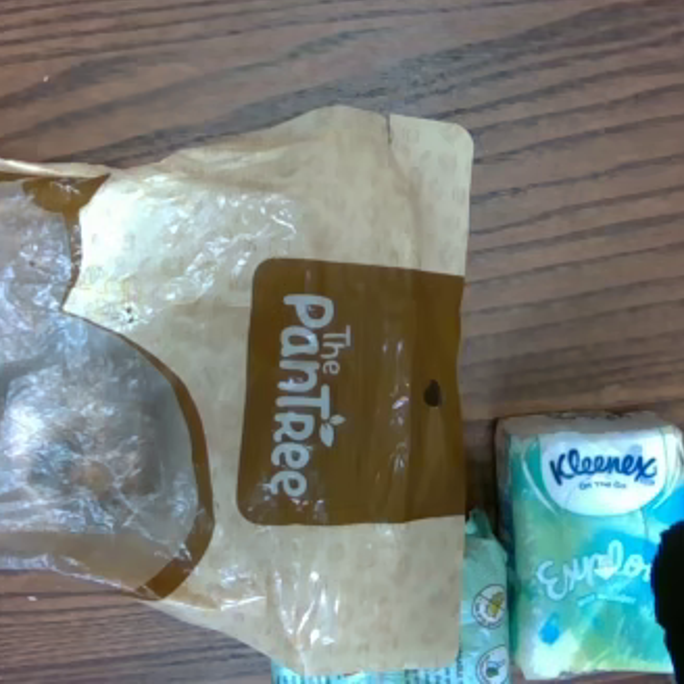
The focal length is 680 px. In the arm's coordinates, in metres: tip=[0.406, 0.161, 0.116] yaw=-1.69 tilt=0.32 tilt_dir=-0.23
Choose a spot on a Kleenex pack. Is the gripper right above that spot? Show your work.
Kleenex pack: at (595, 472)
Where the gripper would land: (320, 405)
Gap right in the image ≈ 0.078 m
Gap up in the image ≈ -0.023 m
Image right, in the arm's axes = (cos(yaw), sin(yaw)) = (cos(-1.69), sin(-1.69)) = (-0.119, -0.993)
Image up, in the arm's axes = (-sin(yaw), cos(yaw)) = (0.993, -0.119)
Move = gap right × image right + gap up × image up = 0.078 × (-0.119, -0.993) + (-0.023) × (0.993, -0.119) = (-0.032, -0.075) m
Target = tip + move = (0.406, 0.161) + (-0.032, -0.075) = (0.374, 0.086) m
Length of the move = √((-0.032)² + (-0.075)²) = 0.082 m
Lined up (within 0.02 m)? 0.082 ≥ 0.02, so no
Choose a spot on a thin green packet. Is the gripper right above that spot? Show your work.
Thin green packet: at (489, 555)
Where the gripper would land: (320, 405)
Gap right in the image ≈ 0.049 m
Gap up in the image ≈ -0.049 m
Image right, in the arm's axes = (cos(yaw), sin(yaw)) = (cos(-1.69), sin(-1.69)) = (-0.119, -0.993)
Image up, in the arm's axes = (-sin(yaw), cos(yaw)) = (0.993, -0.119)
Move = gap right × image right + gap up × image up = 0.049 × (-0.119, -0.993) + (-0.049) × (0.993, -0.119) = (-0.054, -0.043) m
Target = tip + move = (0.406, 0.161) + (-0.054, -0.043) = (0.352, 0.118) m
Length of the move = √((-0.054)² + (-0.043)²) = 0.069 m
Lined up (within 0.02 m)? 0.069 ≥ 0.02, so no
